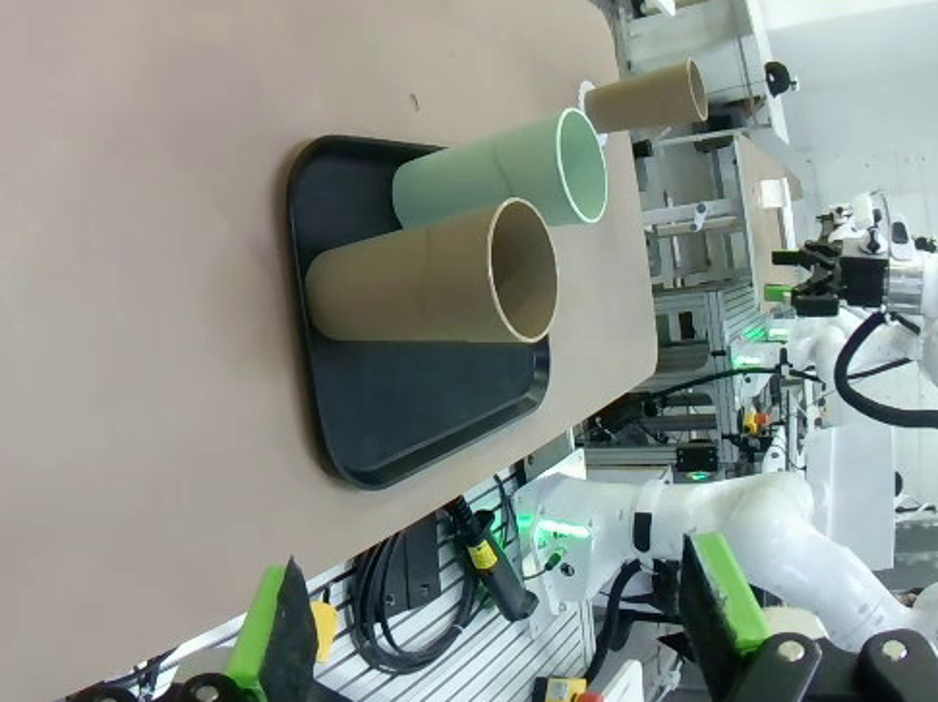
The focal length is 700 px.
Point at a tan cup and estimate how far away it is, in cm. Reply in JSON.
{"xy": [469, 275], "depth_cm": 38.7}
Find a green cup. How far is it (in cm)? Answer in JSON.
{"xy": [546, 163], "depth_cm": 47.7}
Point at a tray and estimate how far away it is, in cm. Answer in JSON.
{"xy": [395, 405], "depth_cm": 54.8}
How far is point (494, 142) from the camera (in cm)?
51.3
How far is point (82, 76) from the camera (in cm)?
34.2
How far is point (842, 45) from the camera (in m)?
3.710
